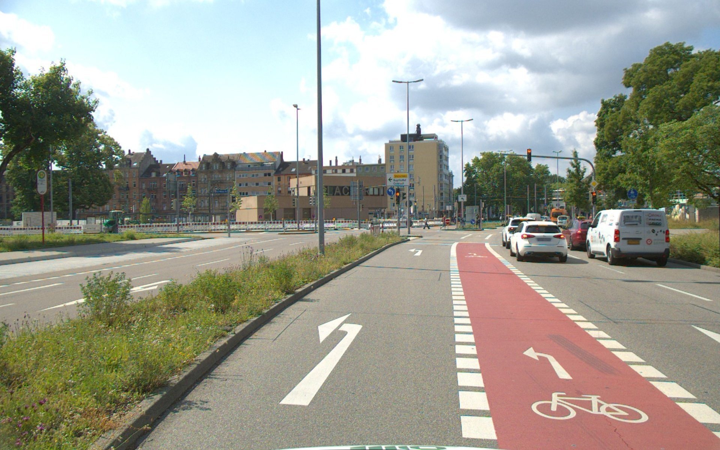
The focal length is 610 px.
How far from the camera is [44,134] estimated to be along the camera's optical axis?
34.5 meters

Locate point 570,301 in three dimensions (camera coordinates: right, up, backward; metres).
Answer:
(3.95, -1.47, -11.66)

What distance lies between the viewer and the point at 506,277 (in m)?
16.0

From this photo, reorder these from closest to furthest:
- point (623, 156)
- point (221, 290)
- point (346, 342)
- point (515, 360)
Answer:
point (515, 360)
point (346, 342)
point (221, 290)
point (623, 156)

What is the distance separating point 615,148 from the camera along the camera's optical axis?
75.0 meters

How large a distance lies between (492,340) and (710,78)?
67835 mm

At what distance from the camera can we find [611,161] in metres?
72.6

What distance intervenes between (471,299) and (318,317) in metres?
3.68

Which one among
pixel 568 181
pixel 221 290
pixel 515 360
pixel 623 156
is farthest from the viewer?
pixel 568 181

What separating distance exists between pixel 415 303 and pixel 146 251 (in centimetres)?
2285

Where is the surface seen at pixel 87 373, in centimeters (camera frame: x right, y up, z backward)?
(-248, -129, -539)

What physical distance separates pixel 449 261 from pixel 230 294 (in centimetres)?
1343

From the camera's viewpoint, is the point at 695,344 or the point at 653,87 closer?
the point at 695,344

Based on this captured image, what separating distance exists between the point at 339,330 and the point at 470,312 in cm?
277

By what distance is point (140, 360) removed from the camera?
16.4ft

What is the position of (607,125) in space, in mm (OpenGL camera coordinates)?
(28889, 10932, -72414)

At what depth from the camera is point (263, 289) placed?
10.2m

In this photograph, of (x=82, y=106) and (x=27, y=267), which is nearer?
(x=27, y=267)

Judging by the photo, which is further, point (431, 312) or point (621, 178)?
point (621, 178)

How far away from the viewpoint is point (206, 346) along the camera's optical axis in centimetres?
643

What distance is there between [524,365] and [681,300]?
7.00m

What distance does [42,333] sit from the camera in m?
6.96

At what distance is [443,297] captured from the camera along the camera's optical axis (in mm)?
12013
